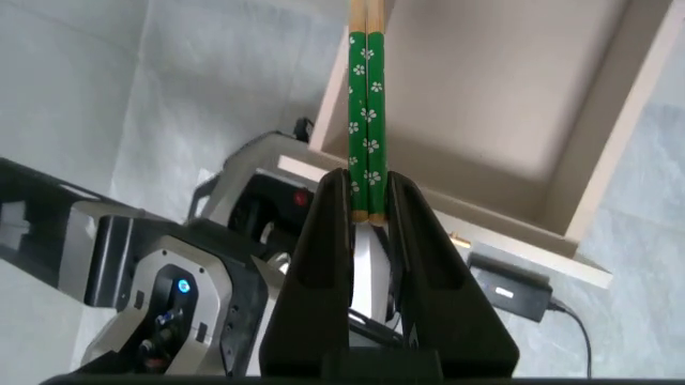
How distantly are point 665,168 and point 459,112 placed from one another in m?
0.587

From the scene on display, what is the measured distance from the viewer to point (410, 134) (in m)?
0.592

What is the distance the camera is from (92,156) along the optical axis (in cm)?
115.3

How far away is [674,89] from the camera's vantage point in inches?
25.33

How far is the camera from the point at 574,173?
461 millimetres

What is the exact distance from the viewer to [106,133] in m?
1.164

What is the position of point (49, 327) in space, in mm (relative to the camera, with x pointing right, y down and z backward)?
(-1093, 512, -1292)

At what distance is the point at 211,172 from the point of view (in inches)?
44.91

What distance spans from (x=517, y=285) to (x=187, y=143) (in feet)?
3.470

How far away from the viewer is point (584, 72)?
50.7cm

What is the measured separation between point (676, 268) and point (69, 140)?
5.467 feet

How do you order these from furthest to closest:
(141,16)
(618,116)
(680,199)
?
(141,16)
(680,199)
(618,116)

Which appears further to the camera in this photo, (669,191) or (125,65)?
(125,65)

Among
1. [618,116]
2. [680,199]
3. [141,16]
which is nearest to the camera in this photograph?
[618,116]

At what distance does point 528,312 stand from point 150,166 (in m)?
1.254

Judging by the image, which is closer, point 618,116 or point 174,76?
point 618,116

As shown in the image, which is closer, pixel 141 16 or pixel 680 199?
pixel 680 199

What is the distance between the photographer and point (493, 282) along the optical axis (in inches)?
34.54

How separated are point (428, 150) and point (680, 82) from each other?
0.471 meters

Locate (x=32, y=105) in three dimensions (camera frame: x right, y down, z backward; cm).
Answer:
(-83.6, -23.3, -93.4)

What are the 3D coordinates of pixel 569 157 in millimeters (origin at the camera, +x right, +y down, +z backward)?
(328, -48, -497)

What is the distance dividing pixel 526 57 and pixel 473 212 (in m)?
0.275

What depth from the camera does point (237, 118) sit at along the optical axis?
1.062 metres
